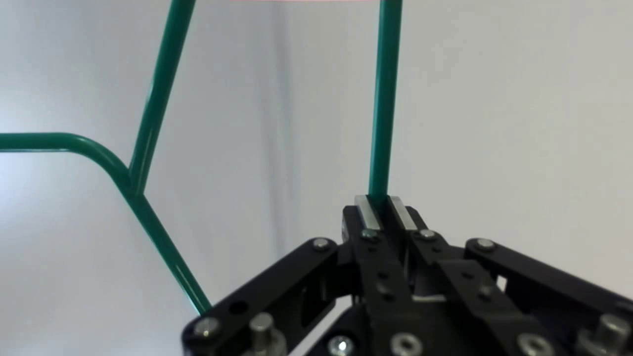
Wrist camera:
depth of the spot at <381, 200>

About 16.2cm.

Is the spot at <113, 129> set back farther from the camera than the spot at <25, 233>?

No.

How do the spot at <266, 73> and the spot at <43, 223> compare, which is closer to the camera?

The spot at <266, 73>.

Depth reading at the spot at <197, 118>?

About 32.0cm.

I'm wondering how far the spot at <43, 223> is from the spot at <266, 73>.

About 37.8cm.

need distance the spot at <441, 104> to the spot at <381, 200>

About 12.4cm.

What is the distance between the camera and the spot at <441, 104>?

About 24.8cm.

